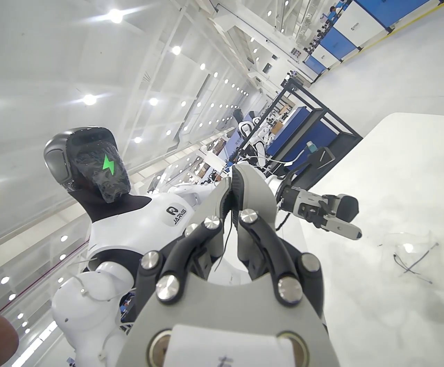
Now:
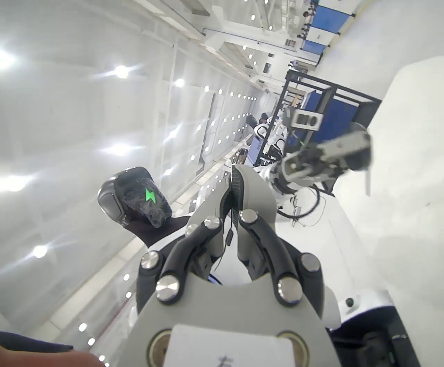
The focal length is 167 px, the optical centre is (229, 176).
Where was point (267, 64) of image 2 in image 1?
[268, 64]
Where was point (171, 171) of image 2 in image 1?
[141, 140]
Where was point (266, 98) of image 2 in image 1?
[257, 97]
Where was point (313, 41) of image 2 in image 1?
[317, 59]
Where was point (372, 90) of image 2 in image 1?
[354, 123]
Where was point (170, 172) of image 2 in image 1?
[140, 141]
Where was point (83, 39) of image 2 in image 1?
out of view
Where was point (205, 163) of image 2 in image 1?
[180, 142]
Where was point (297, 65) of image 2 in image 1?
[295, 76]
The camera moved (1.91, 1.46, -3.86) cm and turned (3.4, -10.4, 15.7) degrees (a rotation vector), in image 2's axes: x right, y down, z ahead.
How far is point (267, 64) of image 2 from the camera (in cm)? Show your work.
Same point in image 1: (268, 64)
Lens distortion: small
Corrected for the turn = (268, 64) rotated by (-3.4, 10.4, -15.7) degrees = (268, 63)
Shift in x = 268 - 267 = 1 px, too small to triangulate
Depth: about 719.5 cm
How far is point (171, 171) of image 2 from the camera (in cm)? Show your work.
Same point in image 1: (141, 140)
Lens distortion: small
Corrected for the turn = (141, 140) rotated by (-3.4, 10.4, -15.7) degrees = (172, 172)
Shift in x = 172 - 171 = 1 px, too small to triangulate
Depth: about 672.0 cm
